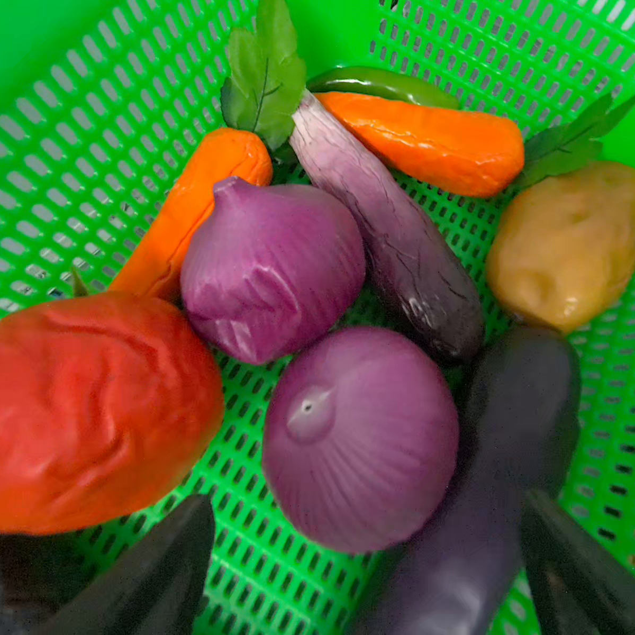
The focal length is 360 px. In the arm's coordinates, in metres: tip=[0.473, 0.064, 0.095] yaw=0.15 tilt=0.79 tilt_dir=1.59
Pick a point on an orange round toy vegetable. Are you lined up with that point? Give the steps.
Orange round toy vegetable: pixel (85, 406)
Going straight down, the gripper lands at: (347, 506)
Offset right in the picture ~ -0.074 m
Offset up in the picture ~ 0.026 m
Picture right, in the arm's axes = (cos(yaw), sin(yaw)) = (cos(0.15), sin(0.15)) = (0.989, 0.149)
Picture up, in the arm's axes = (-sin(yaw), cos(yaw)) = (-0.149, 0.989)
Move = offset right * picture right + offset up * picture up = -0.074 * (0.989, 0.149) + 0.026 * (-0.149, 0.989) = (-0.077, 0.015) m
Goal = tip + move = (0.473, 0.064) + (-0.077, 0.015) = (0.396, 0.079) m
Distance to move = sqrt((-0.077)**2 + 0.015**2) = 0.078 m
Lined up (within 0.02 m)? 0.078 >= 0.02, so no
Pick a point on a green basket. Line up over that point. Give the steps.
Green basket: pixel (25, 128)
Going straight down, the gripper lands at: (347, 506)
Offset right in the picture ~ -0.106 m
Offset up in the picture ~ 0.107 m
Picture right, in the arm's axes = (cos(yaw), sin(yaw)) = (cos(0.15), sin(0.15)) = (0.989, 0.149)
Picture up, in the arm's axes = (-sin(yaw), cos(yaw)) = (-0.149, 0.989)
Move = offset right * picture right + offset up * picture up = -0.106 * (0.989, 0.149) + 0.107 * (-0.149, 0.989) = (-0.121, 0.090) m
Goal = tip + move = (0.473, 0.064) + (-0.121, 0.090) = (0.352, 0.154) m
Distance to move = sqrt((-0.121)**2 + 0.090**2) = 0.151 m
Lined up already (within 0.02 m)? 0.151 >= 0.02, so no
